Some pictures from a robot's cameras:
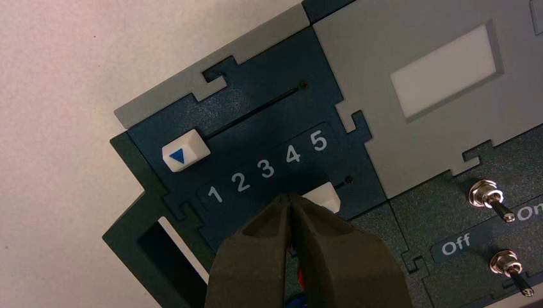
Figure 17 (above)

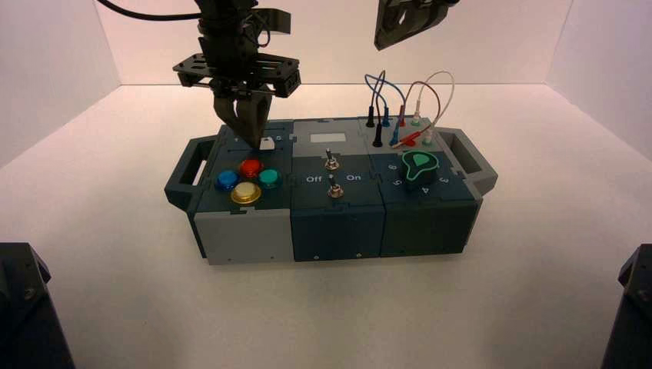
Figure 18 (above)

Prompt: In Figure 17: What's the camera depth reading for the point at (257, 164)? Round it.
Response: About 5 inches

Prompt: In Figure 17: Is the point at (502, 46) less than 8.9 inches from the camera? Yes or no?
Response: Yes

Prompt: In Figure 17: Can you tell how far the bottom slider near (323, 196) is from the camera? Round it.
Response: About 6 inches

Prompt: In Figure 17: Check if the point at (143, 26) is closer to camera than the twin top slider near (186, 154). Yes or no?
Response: No

